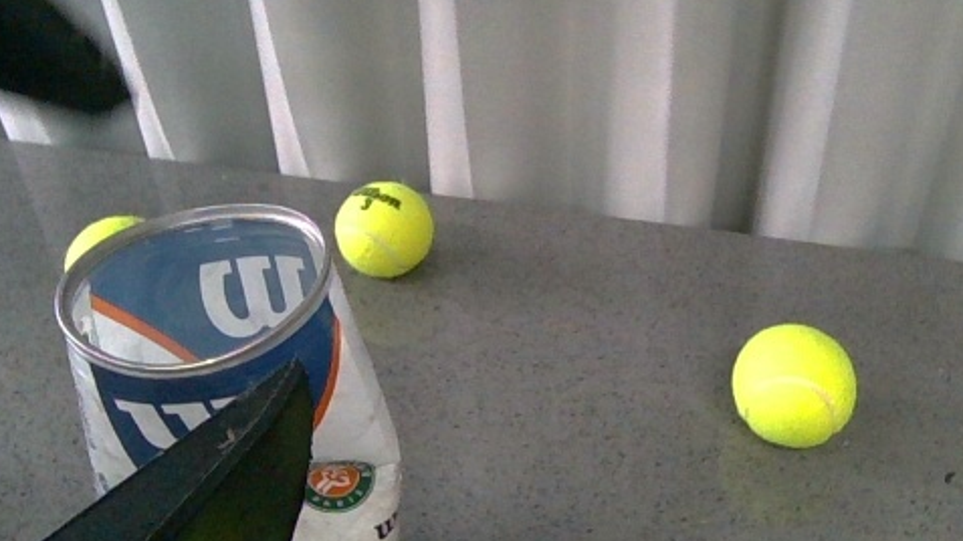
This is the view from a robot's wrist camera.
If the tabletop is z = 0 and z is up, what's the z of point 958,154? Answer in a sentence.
It's 77 mm up.

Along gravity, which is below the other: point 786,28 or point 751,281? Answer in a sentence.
It's point 751,281.

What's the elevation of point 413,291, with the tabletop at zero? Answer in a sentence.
Its height is 0 mm.

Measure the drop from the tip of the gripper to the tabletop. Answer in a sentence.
I'd estimate 279 mm.

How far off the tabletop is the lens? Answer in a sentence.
It's 350 mm up.

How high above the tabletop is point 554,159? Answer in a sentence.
It's 36 mm up.

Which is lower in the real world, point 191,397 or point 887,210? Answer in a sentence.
It's point 887,210.

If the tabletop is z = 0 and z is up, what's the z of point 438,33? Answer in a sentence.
It's 153 mm up.

